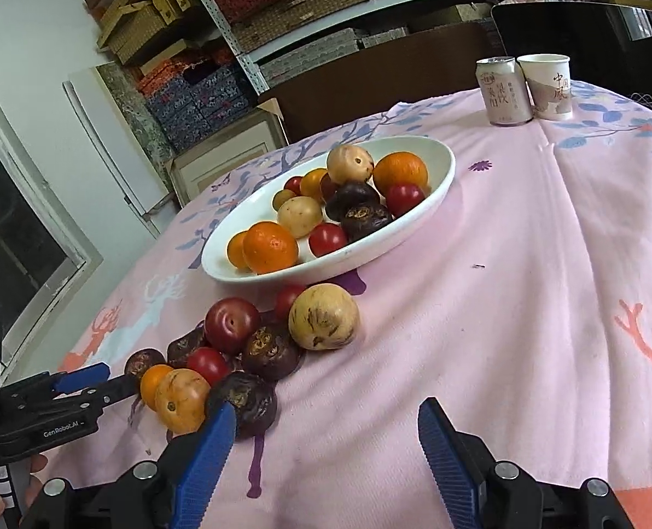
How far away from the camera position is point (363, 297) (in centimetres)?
22.7

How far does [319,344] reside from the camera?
0.191 m

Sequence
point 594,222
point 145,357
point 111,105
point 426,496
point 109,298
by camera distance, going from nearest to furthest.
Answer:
point 426,496 < point 594,222 < point 145,357 < point 109,298 < point 111,105

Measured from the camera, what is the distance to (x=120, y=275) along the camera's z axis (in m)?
1.277

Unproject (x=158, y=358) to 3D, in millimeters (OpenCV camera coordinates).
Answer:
(-147, 77, 260)

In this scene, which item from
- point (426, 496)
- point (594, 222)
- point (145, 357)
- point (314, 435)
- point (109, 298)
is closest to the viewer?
point (426, 496)

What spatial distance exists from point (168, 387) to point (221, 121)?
150.0 cm

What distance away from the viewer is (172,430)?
0.587ft

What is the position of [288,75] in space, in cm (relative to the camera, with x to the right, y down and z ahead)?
(-14.8, -76.9, 119.7)

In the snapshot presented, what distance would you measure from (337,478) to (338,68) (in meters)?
1.267

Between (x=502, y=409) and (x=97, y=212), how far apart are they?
1556mm

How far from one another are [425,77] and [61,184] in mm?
1457

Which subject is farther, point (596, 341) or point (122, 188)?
point (122, 188)

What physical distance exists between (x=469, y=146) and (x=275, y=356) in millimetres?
324

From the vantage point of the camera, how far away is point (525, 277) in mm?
175

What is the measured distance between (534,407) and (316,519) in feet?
0.352

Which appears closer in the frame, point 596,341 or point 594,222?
point 596,341

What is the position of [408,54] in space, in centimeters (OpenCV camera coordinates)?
(27.7, -74.1, 98.2)

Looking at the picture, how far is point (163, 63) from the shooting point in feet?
4.239

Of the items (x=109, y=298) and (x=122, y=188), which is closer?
(x=109, y=298)

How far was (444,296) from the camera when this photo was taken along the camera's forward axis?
19.2cm

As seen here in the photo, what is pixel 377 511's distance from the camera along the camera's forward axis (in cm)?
11.0

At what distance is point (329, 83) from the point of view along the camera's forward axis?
1.133m
